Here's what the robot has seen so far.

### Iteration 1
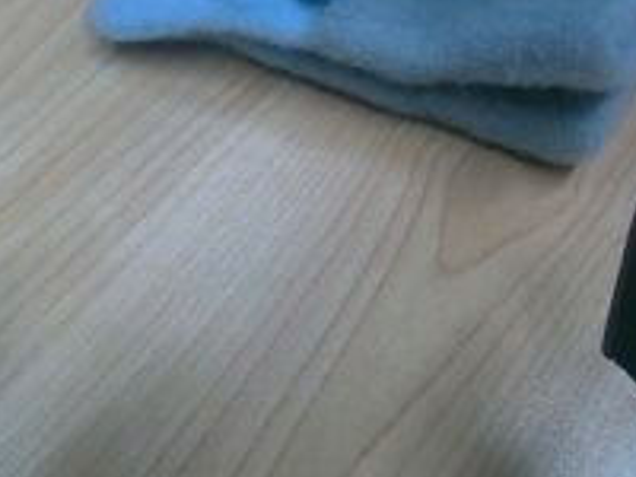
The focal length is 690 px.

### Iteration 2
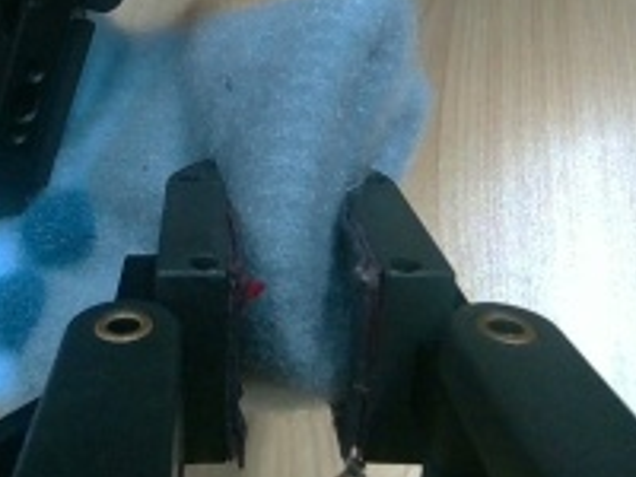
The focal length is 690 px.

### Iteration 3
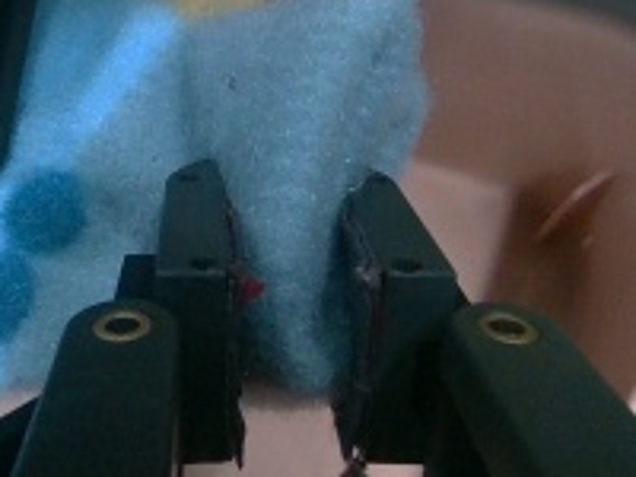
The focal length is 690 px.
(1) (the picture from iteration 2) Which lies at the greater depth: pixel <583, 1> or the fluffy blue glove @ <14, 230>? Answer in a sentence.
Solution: Of pixel <583, 1> and the fluffy blue glove @ <14, 230>, the one farther from the camera is pixel <583, 1>.
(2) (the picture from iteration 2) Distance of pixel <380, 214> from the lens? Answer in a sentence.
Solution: The camera is separated from pixel <380, 214> by 85 mm.
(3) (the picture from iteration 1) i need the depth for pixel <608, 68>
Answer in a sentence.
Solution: The estimated depth of pixel <608, 68> from the camera is 129 mm.
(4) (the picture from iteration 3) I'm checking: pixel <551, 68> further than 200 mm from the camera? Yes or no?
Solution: no
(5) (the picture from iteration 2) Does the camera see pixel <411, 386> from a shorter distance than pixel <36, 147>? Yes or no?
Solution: yes
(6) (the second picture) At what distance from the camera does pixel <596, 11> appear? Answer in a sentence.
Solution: From the lens, pixel <596, 11> is about 210 mm away.
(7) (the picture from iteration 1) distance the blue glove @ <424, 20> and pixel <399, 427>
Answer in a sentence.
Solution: Measured point to point, the blue glove @ <424, 20> and pixel <399, 427> are 80 mm apart.
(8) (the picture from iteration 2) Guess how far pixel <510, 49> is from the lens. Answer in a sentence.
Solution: The depth of pixel <510, 49> is 206 mm.
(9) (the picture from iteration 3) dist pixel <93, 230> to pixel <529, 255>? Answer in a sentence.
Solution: The distance of pixel <93, 230> from pixel <529, 255> is about 131 mm.
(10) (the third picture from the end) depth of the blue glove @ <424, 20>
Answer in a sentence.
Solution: The blue glove @ <424, 20> is at a depth of 144 mm.
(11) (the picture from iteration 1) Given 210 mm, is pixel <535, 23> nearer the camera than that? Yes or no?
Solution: yes
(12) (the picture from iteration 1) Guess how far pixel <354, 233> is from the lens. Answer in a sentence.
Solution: Pixel <354, 233> appears at a camera distance of 138 mm.
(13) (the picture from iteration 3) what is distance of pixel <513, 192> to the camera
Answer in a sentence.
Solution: In camera coordinates, pixel <513, 192> has a depth of 197 mm.
